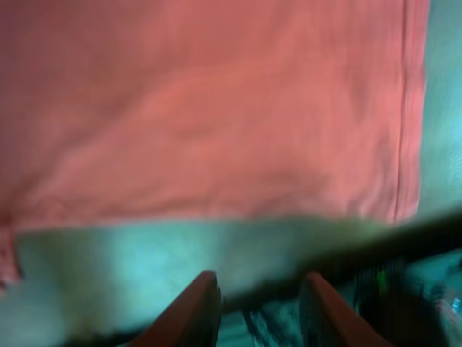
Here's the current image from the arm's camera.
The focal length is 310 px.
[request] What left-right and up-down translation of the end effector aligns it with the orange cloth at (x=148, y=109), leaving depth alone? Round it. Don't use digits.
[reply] left nine centimetres and up one centimetre
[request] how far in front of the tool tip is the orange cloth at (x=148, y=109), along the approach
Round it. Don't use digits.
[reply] nineteen centimetres
